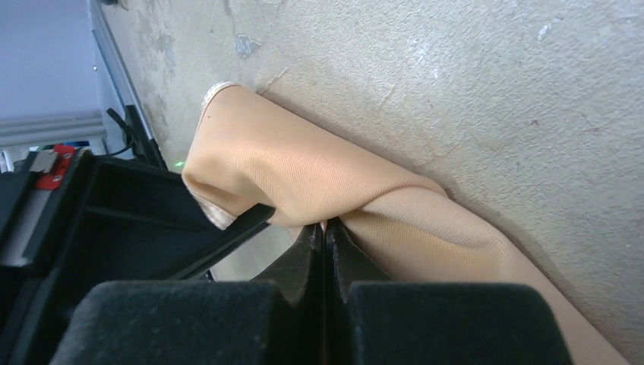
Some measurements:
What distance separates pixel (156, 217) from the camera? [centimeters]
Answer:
The depth is 14.9 centimeters.
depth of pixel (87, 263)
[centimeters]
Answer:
13.4 centimeters from the camera.
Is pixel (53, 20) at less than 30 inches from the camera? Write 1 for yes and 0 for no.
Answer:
1
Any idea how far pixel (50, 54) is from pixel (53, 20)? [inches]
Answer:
The distance is about 2.6 inches.
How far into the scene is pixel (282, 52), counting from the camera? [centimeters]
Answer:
15.5 centimeters from the camera.
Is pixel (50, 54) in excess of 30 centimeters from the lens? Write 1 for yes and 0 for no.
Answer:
1
